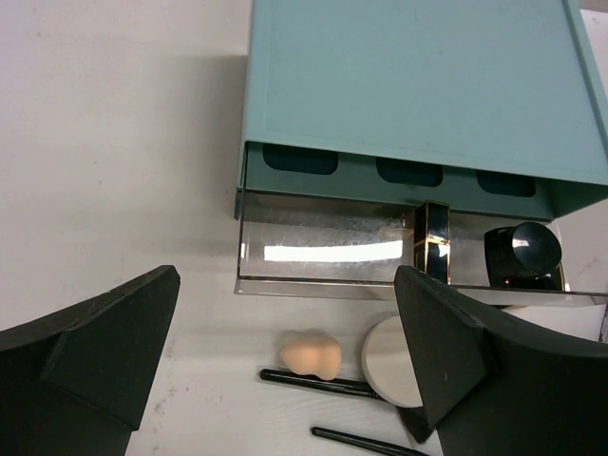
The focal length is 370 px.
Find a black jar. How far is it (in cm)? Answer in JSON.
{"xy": [522, 251], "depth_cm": 29.9}
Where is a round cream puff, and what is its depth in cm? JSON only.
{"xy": [389, 361], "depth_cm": 36.6}
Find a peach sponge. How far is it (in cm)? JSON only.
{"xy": [311, 354], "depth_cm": 34.1}
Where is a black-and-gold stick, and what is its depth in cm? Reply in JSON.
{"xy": [436, 240], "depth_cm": 31.4}
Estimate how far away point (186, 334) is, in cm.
35.4
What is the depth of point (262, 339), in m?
0.37
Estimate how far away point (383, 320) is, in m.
0.40
